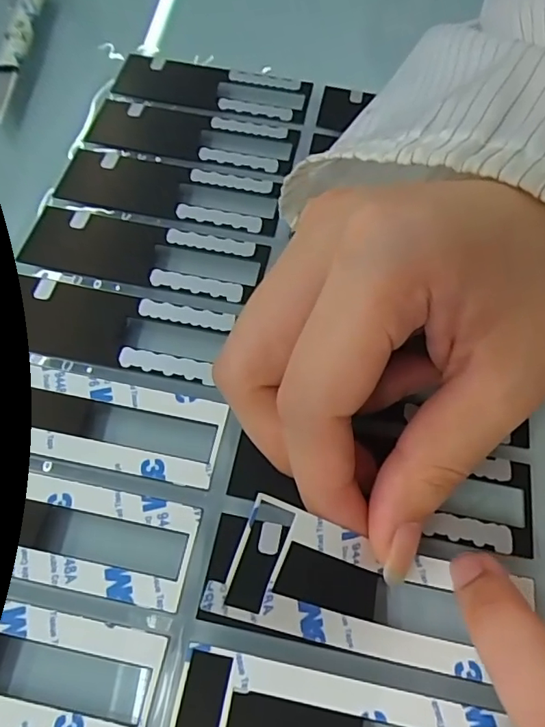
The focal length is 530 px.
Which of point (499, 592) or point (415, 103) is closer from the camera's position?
point (499, 592)

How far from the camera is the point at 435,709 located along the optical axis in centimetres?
13.0

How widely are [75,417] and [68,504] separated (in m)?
0.03

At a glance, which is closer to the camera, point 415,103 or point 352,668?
point 352,668

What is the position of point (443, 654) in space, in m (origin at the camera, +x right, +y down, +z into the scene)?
(0.043, 0.074, 0.136)

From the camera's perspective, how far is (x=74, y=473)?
0.507 ft

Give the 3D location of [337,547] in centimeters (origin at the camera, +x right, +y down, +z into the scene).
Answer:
(1.6, 4.6, 13.3)

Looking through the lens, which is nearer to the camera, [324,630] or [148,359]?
[324,630]

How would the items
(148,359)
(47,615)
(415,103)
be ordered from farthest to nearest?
1. (415,103)
2. (148,359)
3. (47,615)

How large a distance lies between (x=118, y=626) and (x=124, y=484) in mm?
37

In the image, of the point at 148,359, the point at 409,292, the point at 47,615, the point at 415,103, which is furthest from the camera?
the point at 415,103

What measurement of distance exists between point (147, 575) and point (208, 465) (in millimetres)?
34

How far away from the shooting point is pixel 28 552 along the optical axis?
14.3cm

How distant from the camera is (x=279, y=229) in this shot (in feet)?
0.65

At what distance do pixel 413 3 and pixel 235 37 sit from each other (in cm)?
18.6

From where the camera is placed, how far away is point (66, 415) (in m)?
0.16

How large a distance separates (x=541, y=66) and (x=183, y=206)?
0.409 ft

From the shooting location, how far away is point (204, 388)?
6.67 inches

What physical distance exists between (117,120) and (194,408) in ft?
0.46

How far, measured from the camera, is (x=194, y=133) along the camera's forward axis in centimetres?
22.8

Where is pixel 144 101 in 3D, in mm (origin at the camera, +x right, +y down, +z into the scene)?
(-57, -116, 237)

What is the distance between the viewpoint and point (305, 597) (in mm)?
131

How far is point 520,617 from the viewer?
0.12 m
